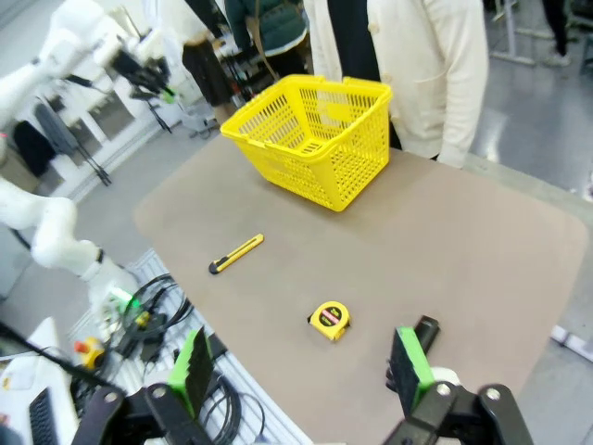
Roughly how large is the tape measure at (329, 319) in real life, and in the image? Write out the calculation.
Physical size ≈ 5.8 cm
Opposite edges: (320, 332), (342, 305)
Size in pixels = sqrt((342 - 320)^2 + (332 - 305)^2) = 35 px
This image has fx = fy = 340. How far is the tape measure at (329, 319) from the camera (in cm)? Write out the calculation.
Depth = focal length * physical size / size in pixels = 340 * 5.8 / 35 = 56.3 cm
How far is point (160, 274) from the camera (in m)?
1.030
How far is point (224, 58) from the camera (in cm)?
268.5
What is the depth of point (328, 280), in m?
0.614
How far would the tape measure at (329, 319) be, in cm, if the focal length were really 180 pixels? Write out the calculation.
Depth = focal length * physical size / size in pixels = 180 * 5.8 / 35 = 29.8 cm
